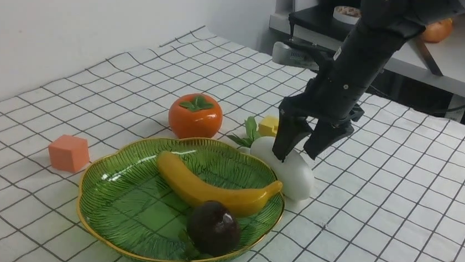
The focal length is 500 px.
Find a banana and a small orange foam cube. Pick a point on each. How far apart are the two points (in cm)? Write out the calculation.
Banana: pixel (245, 201), depth: about 60.6 cm
Small orange foam cube: pixel (68, 149), depth: about 65.8 cm
Difference in the image plane: about 24.4 cm
Depth difference = 65.8 - 60.6 = 5.2 cm
Straight-line distance = sqrt(difference in the image plane^2 + depth difference^2) = sqrt(24.4^2 + 5.2^2) = 24.9 cm
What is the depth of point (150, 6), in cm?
100.0
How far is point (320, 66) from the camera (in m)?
0.605
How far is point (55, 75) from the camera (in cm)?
88.2
